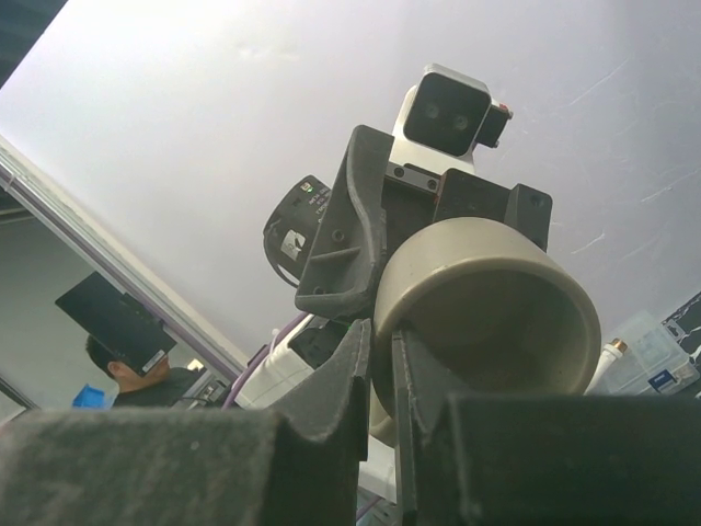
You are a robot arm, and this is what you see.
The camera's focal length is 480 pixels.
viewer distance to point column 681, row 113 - 65 centimetres
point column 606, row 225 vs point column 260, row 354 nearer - point column 260, row 354
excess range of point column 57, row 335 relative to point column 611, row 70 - 228 centimetres
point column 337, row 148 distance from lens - 73 centimetres
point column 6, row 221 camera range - 316 centimetres
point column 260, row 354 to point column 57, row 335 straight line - 289 centimetres
